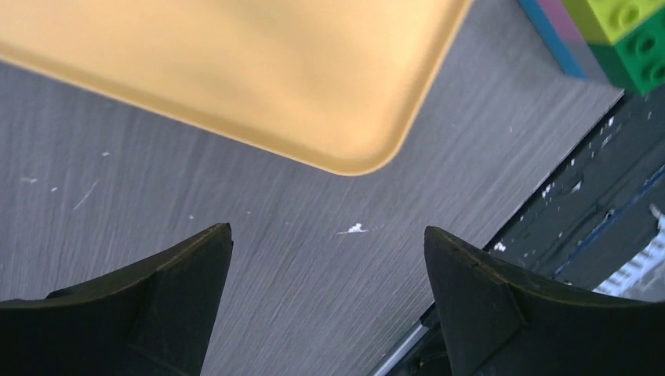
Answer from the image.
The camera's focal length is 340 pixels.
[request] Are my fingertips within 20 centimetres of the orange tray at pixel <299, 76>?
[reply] Yes
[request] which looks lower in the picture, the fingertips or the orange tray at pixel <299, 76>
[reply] The fingertips
